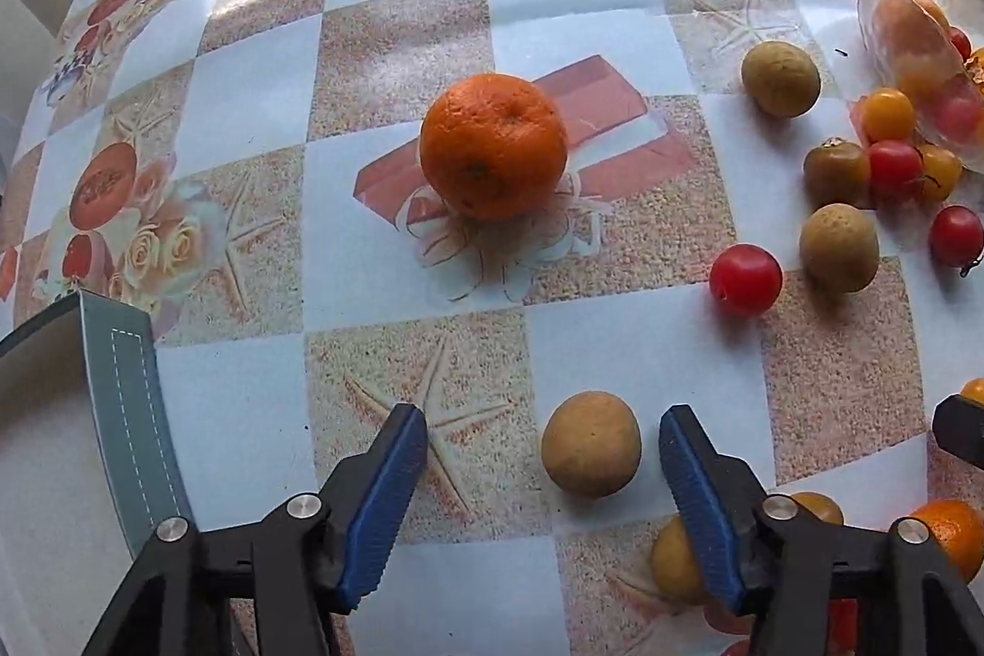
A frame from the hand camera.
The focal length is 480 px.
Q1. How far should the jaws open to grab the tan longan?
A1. 23 millimetres

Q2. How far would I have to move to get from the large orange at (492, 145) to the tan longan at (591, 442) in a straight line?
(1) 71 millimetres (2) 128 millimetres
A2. (1) 71 millimetres

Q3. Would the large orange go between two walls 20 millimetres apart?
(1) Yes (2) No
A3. (2) No

